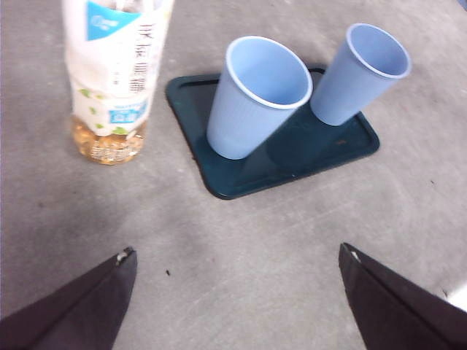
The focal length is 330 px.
- To get the tray near (305, 147) over to the bottle near (114, 36), would it have to move closer to the camera or farther from the camera?
- Closer
- How should the gripper move sideways to get away from the tray near (305, 147): to the left or to the right?
- Left
- If the bottle near (114, 36) were slid to the tray near (305, 147), which way would it move in the image, down or up?
- Down
- Tell me if the bottle near (114, 36) is on the left or right side of the fingertips as seen in the image.
- Left
